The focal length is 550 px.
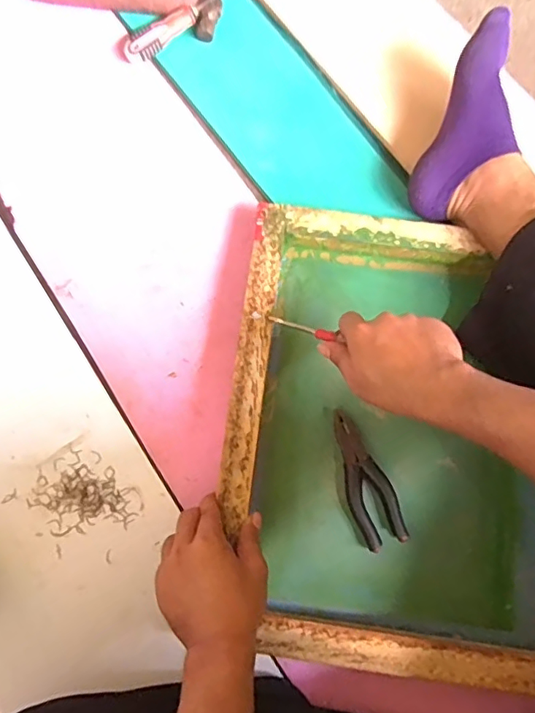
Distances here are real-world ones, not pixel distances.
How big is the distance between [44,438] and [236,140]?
0.43 m

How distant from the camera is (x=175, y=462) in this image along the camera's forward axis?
58.9 centimetres

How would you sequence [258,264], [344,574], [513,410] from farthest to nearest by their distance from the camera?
1. [258,264]
2. [344,574]
3. [513,410]

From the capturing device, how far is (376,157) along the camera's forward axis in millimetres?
688

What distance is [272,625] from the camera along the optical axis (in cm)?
51.6

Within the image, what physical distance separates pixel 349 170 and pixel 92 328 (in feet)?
1.21

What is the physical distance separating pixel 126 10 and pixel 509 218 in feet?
1.85

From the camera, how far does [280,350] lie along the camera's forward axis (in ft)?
2.04

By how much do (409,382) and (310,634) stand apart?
0.843 ft

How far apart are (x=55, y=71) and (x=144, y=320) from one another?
377 mm

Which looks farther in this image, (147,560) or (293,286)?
(293,286)

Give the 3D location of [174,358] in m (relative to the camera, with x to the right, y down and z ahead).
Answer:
(-0.105, 0.002, 0.619)

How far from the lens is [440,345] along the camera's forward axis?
1.581 ft

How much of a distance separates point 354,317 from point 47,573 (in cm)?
40.3

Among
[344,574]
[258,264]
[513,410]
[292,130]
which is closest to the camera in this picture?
[513,410]

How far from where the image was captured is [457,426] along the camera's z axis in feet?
1.43

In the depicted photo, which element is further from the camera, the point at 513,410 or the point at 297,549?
the point at 297,549

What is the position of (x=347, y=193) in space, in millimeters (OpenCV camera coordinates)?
(99, -201, 676)

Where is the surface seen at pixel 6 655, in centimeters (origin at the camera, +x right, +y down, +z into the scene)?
(-25.4, 29.1, 52.6)

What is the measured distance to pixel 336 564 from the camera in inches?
21.97

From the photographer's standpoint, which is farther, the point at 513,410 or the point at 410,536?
the point at 410,536

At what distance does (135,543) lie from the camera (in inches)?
22.20

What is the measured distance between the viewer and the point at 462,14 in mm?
764
